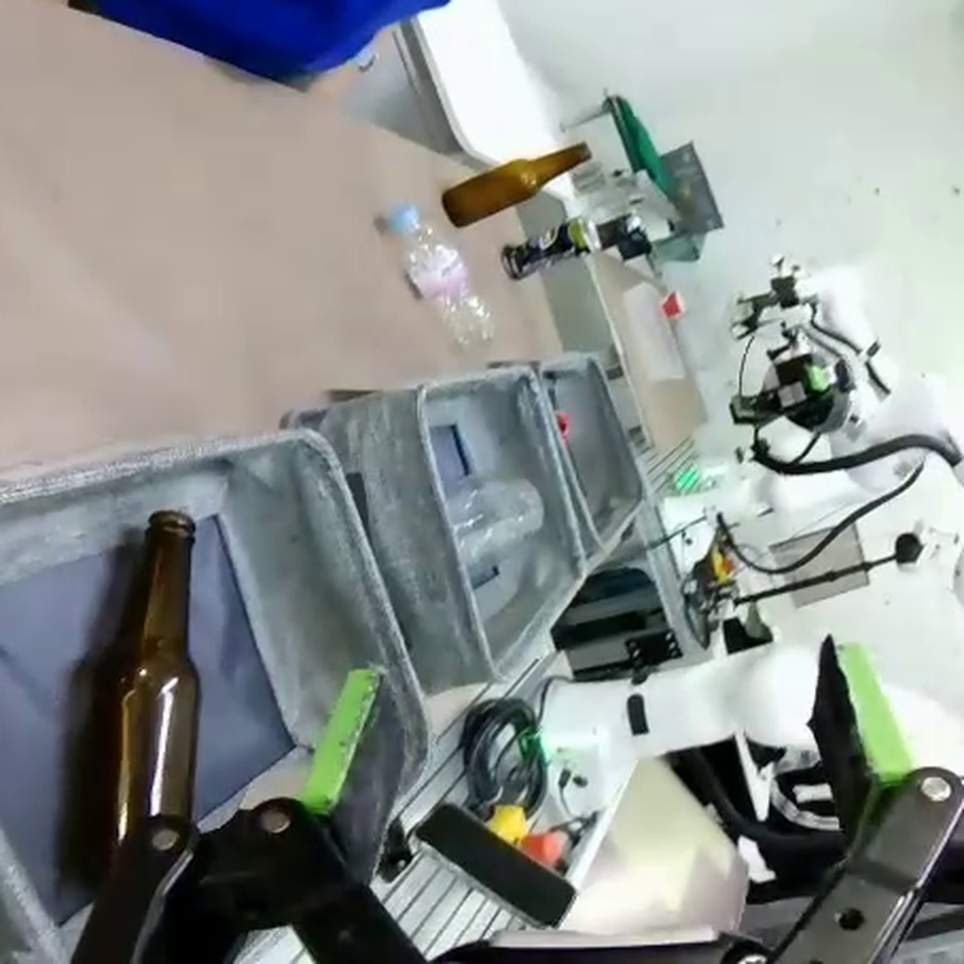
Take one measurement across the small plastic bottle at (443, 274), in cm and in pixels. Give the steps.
Real size ≈ 5.6 cm
Edge pixels: (416, 289), (463, 265)
Apparent size = √((463 − 416)² + (289 − 265)²) = 53 px
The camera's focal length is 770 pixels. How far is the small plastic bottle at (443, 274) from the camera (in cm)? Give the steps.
Distance = focal length × real size ÷ apparent size = 770 × 5.6 ÷ 53 = 81.4 cm
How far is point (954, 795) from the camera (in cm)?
8.0
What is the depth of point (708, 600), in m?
2.185
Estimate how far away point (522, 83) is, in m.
1.540
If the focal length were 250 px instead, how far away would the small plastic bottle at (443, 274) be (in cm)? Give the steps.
Distance = focal length × real size ÷ apparent size = 250 × 5.6 ÷ 53 = 26.4 cm
